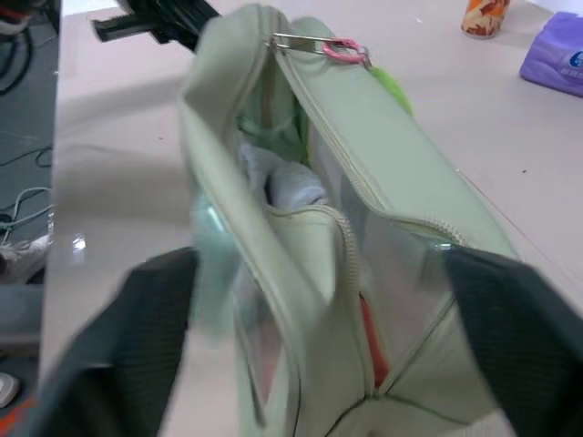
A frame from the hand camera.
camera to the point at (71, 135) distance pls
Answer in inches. Approximately 16.1 in.
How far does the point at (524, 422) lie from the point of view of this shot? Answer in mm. Approximately 69 mm.
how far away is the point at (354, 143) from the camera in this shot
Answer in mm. Approximately 139 mm.
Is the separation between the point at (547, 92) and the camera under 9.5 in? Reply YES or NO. NO.
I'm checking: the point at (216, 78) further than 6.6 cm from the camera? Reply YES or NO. YES.
